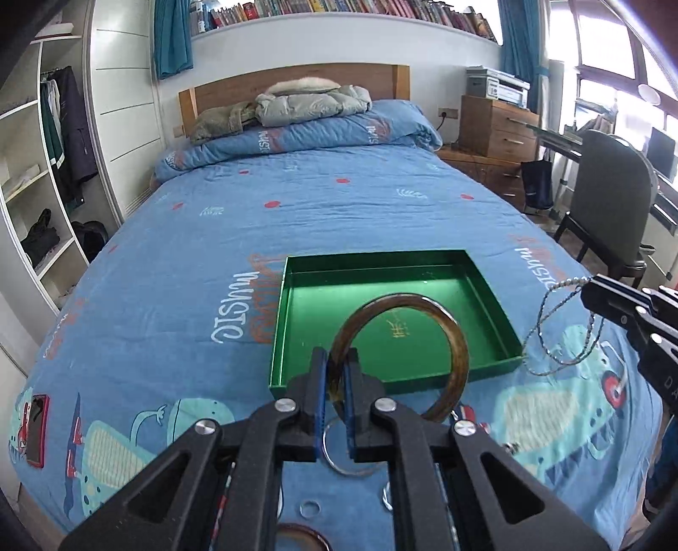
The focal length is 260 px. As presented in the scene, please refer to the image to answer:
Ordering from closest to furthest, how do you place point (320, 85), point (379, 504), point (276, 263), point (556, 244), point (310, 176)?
point (379, 504)
point (276, 263)
point (556, 244)
point (310, 176)
point (320, 85)

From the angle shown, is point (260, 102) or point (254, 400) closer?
point (254, 400)

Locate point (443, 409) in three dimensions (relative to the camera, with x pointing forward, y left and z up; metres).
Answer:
(0.118, -0.057, -0.066)

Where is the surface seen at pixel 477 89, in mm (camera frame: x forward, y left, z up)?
(1241, -1009, 1393)

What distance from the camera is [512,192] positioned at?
5.109ft

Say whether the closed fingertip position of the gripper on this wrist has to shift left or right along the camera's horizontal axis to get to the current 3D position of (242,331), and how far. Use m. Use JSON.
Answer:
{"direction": "left", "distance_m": 0.127}

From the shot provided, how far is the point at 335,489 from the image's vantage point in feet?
0.64

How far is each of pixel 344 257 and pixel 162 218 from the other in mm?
654

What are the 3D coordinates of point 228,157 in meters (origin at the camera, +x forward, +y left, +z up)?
(1.134, 0.546, 0.654)

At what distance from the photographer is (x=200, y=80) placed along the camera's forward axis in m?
1.19

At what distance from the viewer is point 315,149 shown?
1164 mm

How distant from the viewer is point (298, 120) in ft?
3.58

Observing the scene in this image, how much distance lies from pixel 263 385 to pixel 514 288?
42.3 cm

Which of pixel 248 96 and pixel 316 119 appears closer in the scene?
pixel 316 119

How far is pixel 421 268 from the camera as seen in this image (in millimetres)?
417

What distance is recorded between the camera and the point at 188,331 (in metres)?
0.34

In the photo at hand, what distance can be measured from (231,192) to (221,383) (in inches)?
26.68

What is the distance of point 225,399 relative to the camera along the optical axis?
0.873 ft

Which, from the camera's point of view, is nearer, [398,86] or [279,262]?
[279,262]

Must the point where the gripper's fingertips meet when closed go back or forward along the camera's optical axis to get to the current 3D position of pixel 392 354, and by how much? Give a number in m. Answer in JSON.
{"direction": "forward", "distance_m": 0.172}

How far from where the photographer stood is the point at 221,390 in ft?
0.90

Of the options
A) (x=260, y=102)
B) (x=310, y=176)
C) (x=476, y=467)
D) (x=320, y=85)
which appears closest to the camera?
(x=476, y=467)

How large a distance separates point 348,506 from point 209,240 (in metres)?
0.56

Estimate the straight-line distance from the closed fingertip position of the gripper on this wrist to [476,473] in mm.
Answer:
94

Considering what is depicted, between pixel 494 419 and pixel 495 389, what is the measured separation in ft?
0.13

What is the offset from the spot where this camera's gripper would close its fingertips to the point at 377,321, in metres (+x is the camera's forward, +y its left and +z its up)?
(0.211, -0.056, -0.013)

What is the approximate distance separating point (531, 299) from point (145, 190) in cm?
192.8
